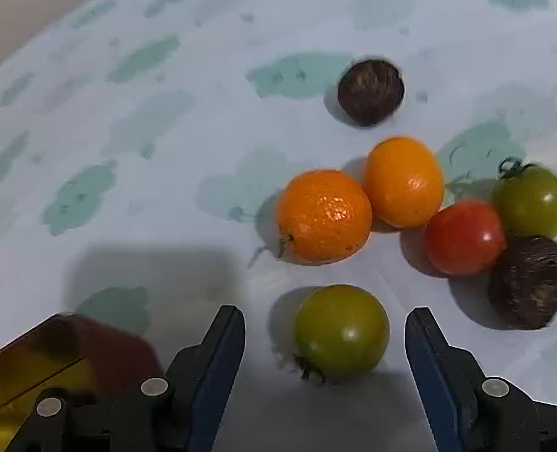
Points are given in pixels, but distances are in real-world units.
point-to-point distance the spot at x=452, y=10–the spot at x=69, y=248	31.5 cm
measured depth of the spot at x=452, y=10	22.6 cm
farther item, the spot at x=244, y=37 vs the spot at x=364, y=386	the spot at x=244, y=37
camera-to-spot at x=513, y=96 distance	18.1 cm
